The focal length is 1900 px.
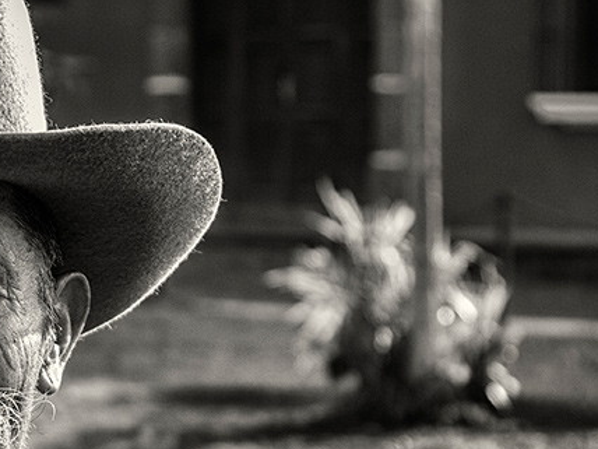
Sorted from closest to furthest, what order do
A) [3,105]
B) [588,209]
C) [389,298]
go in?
1. [3,105]
2. [389,298]
3. [588,209]

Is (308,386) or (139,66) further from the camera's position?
(139,66)

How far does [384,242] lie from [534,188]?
643 centimetres

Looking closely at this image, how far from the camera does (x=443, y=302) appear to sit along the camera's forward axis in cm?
871

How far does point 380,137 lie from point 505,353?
6.78 m

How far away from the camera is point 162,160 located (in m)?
2.16

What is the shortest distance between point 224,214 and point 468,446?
8.21m

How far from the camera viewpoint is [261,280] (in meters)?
14.0

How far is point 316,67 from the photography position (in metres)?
16.2

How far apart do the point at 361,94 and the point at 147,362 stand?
640 cm

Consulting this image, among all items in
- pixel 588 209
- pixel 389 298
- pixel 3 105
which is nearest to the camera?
pixel 3 105

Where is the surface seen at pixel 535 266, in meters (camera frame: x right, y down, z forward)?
(1.78, 0.32, 14.64)

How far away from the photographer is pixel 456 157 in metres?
15.4

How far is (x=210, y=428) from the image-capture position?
8.31m

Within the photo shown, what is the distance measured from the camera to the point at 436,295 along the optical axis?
863 cm

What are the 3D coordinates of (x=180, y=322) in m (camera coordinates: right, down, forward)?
(-0.72, 0.60, 11.70)

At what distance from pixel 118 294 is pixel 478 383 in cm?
648

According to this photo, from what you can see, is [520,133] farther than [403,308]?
Yes

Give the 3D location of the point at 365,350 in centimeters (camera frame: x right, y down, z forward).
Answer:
(30, 56, 858)

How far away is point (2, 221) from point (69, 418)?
21.2 ft

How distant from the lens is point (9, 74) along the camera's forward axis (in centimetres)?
208

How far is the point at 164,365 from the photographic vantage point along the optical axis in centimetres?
1009
